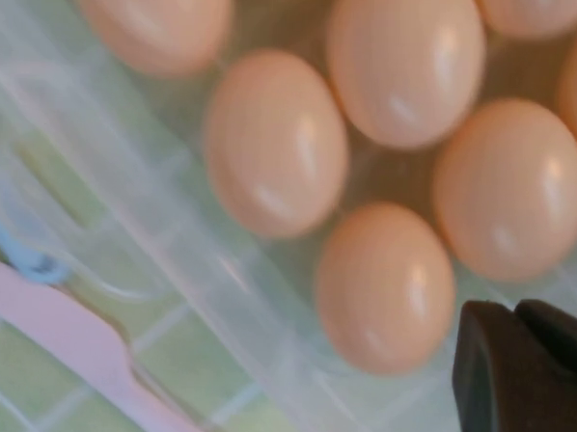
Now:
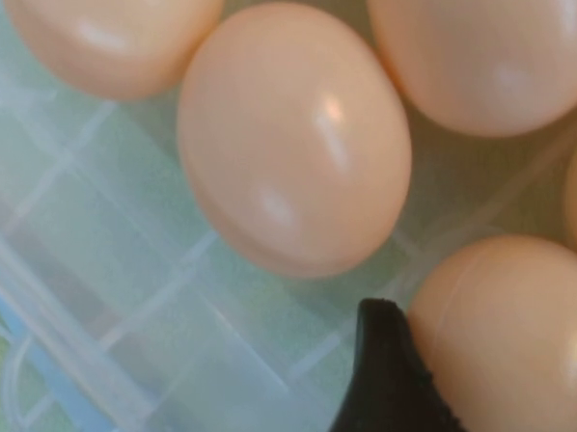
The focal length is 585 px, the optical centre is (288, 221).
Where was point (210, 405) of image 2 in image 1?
[102, 216]
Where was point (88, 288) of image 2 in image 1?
[6, 116]
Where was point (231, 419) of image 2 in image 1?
[117, 228]
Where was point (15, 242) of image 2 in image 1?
out of view
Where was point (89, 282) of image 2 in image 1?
[7, 111]
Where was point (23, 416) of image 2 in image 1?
out of view
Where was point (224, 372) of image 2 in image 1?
[114, 190]
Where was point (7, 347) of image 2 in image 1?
out of view
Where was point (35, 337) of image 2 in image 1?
out of view
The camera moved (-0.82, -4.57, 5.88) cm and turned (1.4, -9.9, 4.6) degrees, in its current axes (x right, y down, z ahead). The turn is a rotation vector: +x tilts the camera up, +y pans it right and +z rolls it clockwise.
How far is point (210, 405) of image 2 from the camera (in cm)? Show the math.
In image 1: (102, 216)
Lens distortion: small
Corrected for the turn = (102, 216) rotated by (-1.4, 9.9, -4.6) degrees = (209, 241)
Disparity in y = 241 − 405 = -164 px
Pixels from centre = 241 − 221 = 20 px
Depth = (focal length × move down − pixels from centre × move ahead) ÷ disparity = (585 × (-4.57) − 20 × 5.88) ÷ (-164) = (-2673.45 − 117.6) ÷ (-164) = -2791.05 ÷ (-164) = 17.0 cm
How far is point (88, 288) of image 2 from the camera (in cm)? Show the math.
In image 1: (6, 116)
Lens distortion: small
Corrected for the turn = (6, 116) rotated by (-1.4, 9.9, -4.6) degrees = (116, 154)
Disparity in y = 154 − 288 = -134 px
Pixels from centre = 154 − 221 = -67 px
Depth = (focal length × move down − pixels from centre × move ahead) ÷ disparity = (585 × (-4.57) − (-67) × 5.88) ÷ (-134) = (-2673.45 − (-393.96)) ÷ (-134) = -2279.49 ÷ (-134) = 17.0 cm
